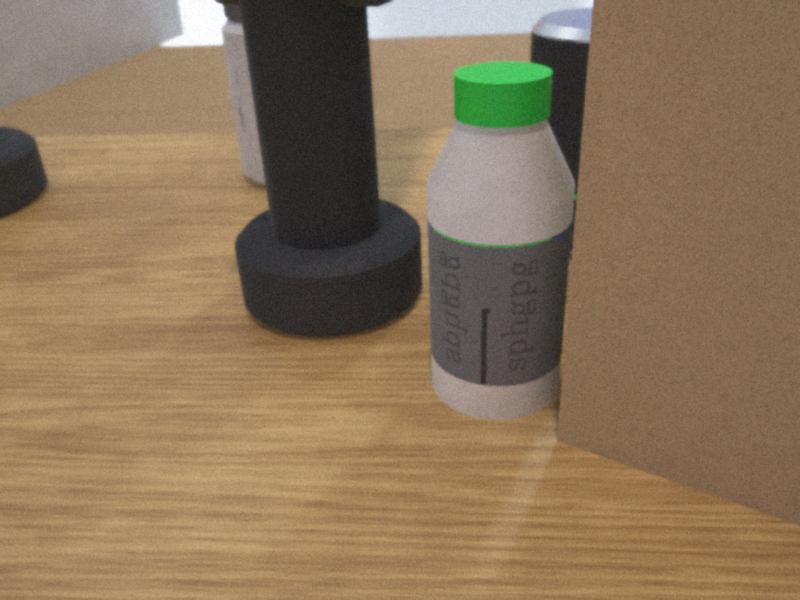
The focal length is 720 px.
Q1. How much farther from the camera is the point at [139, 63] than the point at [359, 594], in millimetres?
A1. 4105

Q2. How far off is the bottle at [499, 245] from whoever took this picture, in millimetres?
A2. 223

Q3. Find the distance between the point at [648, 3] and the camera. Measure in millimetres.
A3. 170

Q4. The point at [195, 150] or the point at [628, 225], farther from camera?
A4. point at [195, 150]

